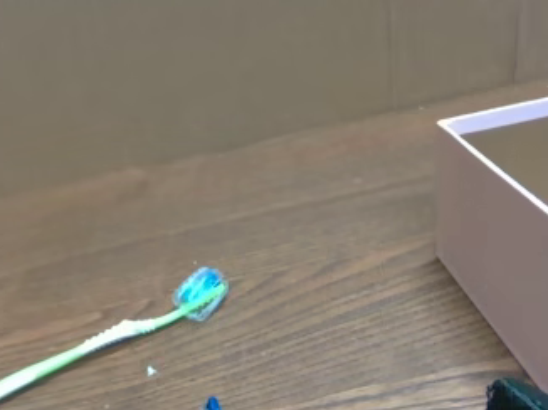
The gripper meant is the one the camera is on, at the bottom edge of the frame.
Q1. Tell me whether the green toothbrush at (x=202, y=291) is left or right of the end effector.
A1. left

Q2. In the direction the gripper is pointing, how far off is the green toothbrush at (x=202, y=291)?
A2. 0.25 metres

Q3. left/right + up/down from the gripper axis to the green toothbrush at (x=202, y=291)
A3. 0.01 metres to the left, then 0.15 metres down

